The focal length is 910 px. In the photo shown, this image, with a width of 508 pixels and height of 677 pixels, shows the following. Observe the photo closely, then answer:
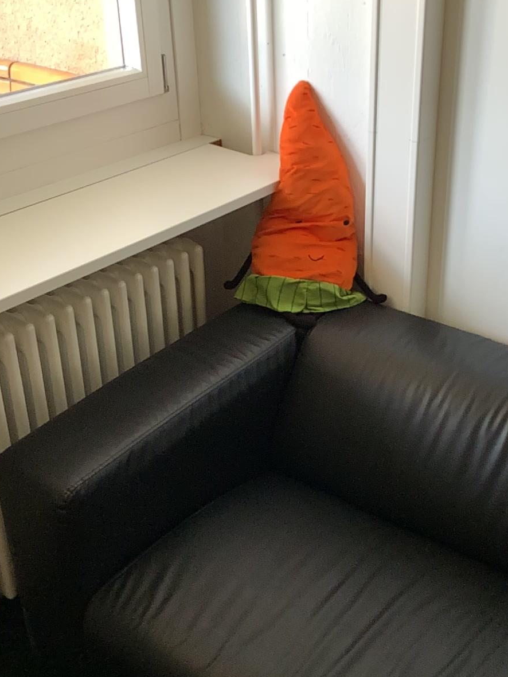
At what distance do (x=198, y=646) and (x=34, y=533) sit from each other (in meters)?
0.35

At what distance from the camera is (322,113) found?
6.55 ft

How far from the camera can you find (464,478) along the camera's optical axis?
1699 mm

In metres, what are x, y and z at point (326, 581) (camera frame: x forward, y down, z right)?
(1.64, 0.43, 0.13)

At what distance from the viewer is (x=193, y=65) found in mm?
2223

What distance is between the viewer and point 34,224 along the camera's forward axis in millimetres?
1800

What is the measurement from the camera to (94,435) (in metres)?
1.85

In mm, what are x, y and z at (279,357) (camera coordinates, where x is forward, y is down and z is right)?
(1934, 41, 54)

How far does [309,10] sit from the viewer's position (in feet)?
6.28

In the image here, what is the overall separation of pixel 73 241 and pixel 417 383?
0.71 metres

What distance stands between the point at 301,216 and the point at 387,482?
61cm

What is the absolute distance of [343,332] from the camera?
1906 mm

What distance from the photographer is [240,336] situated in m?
2.04

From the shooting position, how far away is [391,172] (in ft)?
6.21

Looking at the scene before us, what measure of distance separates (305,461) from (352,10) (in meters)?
0.94

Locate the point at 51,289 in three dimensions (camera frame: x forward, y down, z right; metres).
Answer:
(1.73, -0.09, -0.38)
